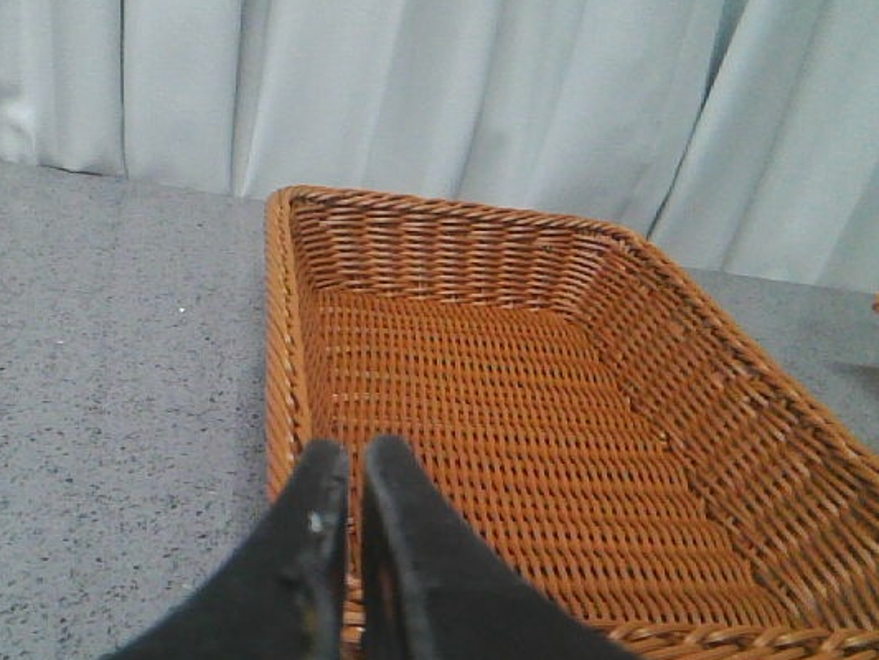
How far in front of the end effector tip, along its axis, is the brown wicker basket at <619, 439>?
Approx. 257 millimetres.
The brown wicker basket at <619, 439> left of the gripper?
No.
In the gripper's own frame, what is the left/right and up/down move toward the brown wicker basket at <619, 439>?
Right 136 millimetres and down 134 millimetres.
